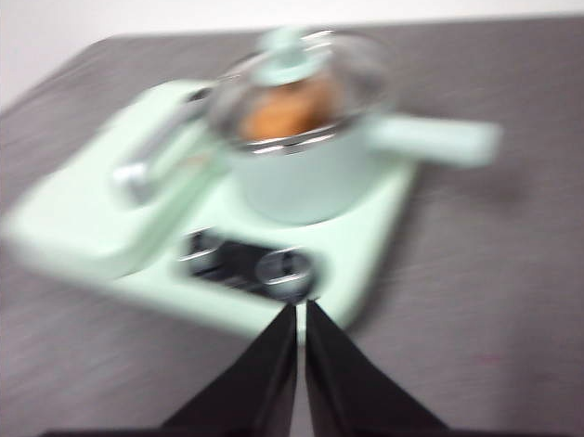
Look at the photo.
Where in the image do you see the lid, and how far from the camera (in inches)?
(297, 70), 12.7 inches
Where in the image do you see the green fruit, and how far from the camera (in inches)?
no green fruit in view
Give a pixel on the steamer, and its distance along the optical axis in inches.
(304, 175), 12.7 inches
